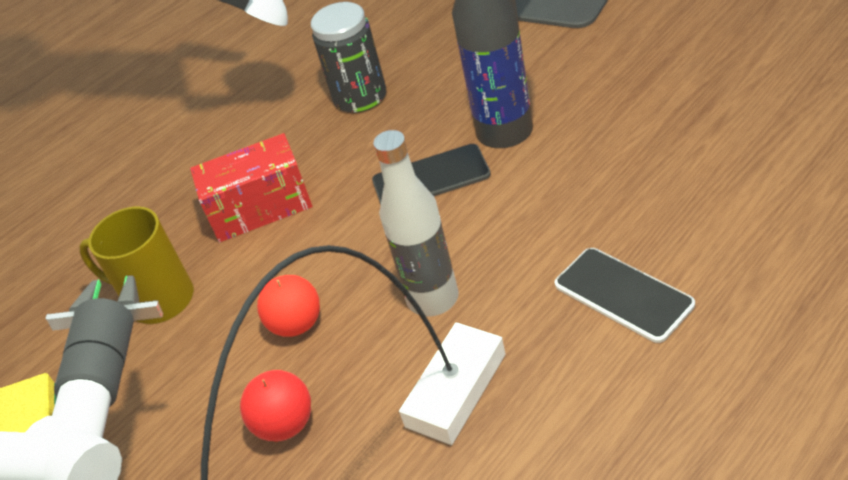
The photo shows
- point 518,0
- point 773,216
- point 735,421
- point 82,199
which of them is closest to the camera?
point 735,421

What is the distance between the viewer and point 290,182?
1.232m

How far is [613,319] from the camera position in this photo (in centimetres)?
105.2

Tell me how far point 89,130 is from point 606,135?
29.93 inches

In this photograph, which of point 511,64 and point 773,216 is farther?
point 511,64

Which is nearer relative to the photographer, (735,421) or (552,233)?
(735,421)

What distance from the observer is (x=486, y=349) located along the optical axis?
1019 mm

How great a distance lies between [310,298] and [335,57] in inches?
14.89

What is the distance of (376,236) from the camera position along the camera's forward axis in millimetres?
1211

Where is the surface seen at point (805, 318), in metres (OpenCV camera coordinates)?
(0.385, 0.079, 1.010)

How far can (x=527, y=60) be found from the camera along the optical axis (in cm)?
139.9

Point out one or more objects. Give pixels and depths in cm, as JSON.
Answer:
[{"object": "bottle", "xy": [414, 229], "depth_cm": 101.0}, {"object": "box", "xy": [250, 187], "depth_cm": 121.6}]

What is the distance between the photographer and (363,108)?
137.8 cm

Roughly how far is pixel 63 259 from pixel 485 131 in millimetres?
568

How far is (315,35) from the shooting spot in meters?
1.316

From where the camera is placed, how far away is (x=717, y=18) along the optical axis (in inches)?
54.48

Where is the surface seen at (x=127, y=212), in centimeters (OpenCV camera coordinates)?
(-34.3, -3.2, 115.7)

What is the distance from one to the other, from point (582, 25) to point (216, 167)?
559 mm
